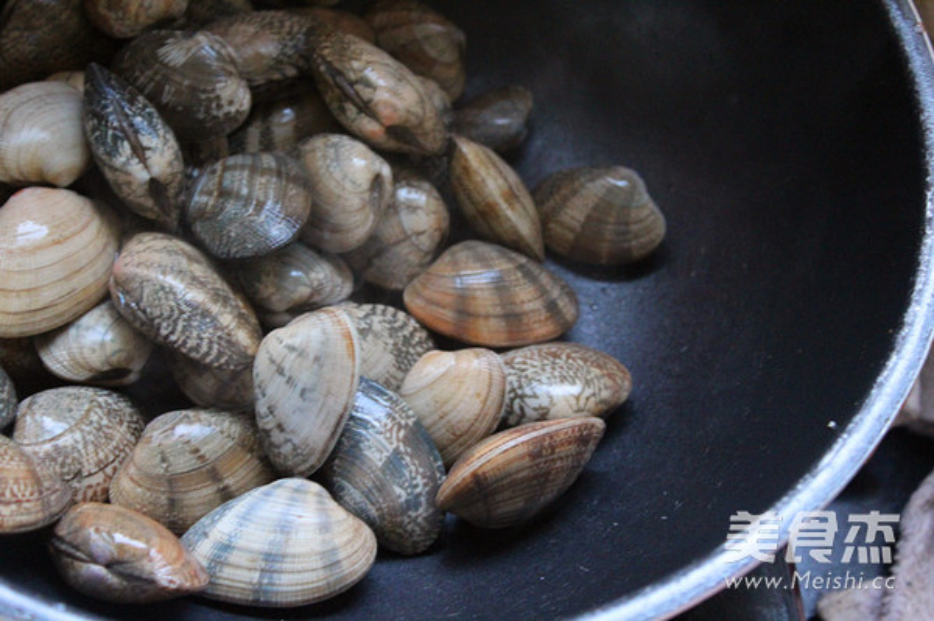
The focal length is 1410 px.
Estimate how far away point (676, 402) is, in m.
0.337
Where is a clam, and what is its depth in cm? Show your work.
Position in the image: (280, 547)
Opposite edges: (186, 547), (375, 543)
Size in the image = √((375 − 186)² + (547 − 543)²) = 189 px
True size ≈ 3.8 cm
Distance from the camera = focal length × true size / size in the image = 1410 × 3.8 / 189 = 28.3 cm
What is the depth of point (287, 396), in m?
0.292
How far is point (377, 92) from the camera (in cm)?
33.4
